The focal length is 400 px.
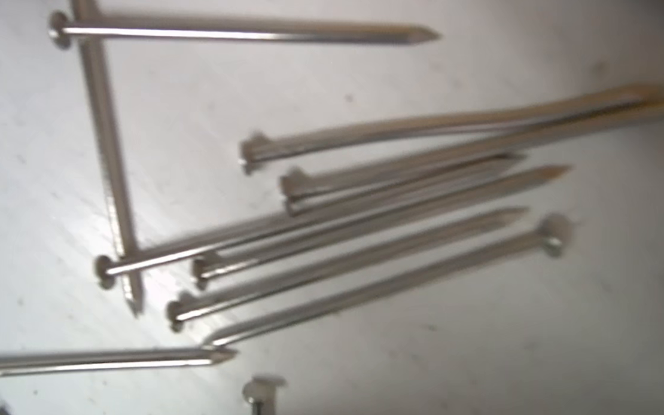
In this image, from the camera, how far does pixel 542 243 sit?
77 mm

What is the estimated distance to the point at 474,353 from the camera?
0.08 meters

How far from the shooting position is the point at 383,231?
0.249 ft

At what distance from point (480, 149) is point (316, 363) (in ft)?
0.15

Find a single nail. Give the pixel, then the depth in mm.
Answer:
(255, 394), 80 mm

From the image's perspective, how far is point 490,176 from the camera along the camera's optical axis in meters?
0.07

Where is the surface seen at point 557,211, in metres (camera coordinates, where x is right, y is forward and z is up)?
(0.037, 0.076, -0.001)

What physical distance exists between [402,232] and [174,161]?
4.4cm

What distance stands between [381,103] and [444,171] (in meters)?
0.01

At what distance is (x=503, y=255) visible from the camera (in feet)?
0.25

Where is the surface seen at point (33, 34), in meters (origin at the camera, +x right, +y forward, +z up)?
(-0.058, 0.071, 0.031)

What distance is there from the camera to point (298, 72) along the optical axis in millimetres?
73

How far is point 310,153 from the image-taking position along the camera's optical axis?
0.07m

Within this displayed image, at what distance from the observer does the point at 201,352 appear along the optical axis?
79 millimetres
